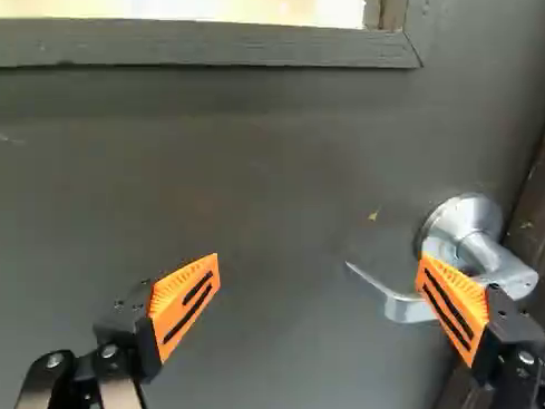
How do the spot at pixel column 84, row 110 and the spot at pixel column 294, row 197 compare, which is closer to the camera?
the spot at pixel column 84, row 110
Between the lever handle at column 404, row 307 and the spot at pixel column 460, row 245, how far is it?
~3.8 inches
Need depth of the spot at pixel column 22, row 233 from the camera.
~7.4 inches
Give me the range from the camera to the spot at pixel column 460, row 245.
~8.5 inches
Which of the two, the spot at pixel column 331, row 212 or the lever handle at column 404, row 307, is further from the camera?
the spot at pixel column 331, row 212
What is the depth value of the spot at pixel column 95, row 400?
~4.6 inches
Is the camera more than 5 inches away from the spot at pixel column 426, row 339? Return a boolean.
true
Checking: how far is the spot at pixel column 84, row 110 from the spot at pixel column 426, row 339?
~15.4 inches
